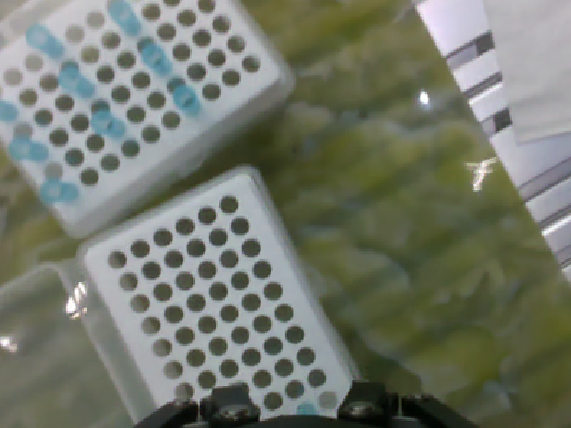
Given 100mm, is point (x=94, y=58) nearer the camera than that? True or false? false
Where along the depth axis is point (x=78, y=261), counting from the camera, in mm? 331mm
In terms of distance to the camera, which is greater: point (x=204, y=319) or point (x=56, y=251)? point (x=56, y=251)
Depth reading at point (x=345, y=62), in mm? 334mm
